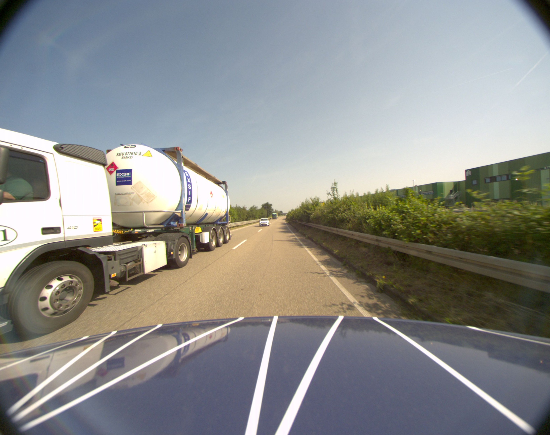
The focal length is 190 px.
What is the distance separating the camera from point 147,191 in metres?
5.74

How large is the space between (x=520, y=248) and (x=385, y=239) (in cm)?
292

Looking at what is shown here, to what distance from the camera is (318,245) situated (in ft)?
32.0

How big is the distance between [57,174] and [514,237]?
6.68 metres

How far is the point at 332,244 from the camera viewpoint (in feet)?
31.1

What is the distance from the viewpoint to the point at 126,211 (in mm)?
5620

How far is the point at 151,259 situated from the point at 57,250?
216 cm

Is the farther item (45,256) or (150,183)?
(150,183)

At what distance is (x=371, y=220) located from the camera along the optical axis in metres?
7.13

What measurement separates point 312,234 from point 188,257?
9.28m

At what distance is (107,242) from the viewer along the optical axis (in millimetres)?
3655

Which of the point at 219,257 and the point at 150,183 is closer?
the point at 150,183

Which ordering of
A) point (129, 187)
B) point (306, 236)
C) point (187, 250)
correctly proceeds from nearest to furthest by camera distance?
point (129, 187) < point (187, 250) < point (306, 236)

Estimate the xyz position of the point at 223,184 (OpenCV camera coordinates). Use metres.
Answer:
(-3.36, -2.20, 12.27)

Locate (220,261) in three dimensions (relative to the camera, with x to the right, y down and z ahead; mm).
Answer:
(-2159, 1650, 7535)

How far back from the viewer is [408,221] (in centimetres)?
508

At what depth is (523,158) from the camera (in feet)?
161

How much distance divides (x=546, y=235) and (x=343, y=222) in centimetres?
674

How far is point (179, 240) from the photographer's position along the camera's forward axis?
20.3ft

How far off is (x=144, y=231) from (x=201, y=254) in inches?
142

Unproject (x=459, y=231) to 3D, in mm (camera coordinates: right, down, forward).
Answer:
(3376, 213, 3546)

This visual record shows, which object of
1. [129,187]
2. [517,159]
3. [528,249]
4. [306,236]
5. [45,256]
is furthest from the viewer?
[517,159]

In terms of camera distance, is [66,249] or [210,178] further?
[210,178]
